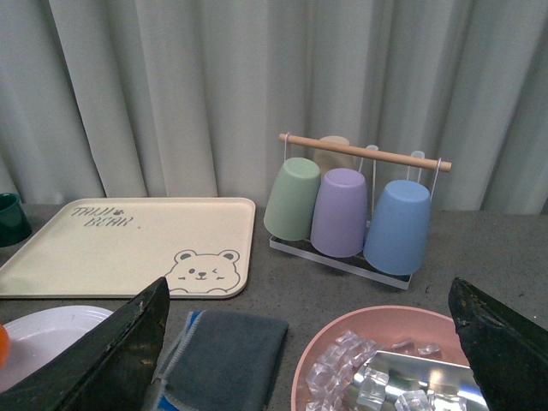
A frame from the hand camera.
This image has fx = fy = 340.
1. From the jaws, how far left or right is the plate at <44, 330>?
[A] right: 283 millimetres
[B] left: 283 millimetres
B
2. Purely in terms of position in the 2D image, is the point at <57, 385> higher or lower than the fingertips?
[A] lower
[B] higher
A
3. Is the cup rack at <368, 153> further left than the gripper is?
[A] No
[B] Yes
A
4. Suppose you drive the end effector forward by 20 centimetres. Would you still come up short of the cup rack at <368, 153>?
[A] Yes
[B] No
A
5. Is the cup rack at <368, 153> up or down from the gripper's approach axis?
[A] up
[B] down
B
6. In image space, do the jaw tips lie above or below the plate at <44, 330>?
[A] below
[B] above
B
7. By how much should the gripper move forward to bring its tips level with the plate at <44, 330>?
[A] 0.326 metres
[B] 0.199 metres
B
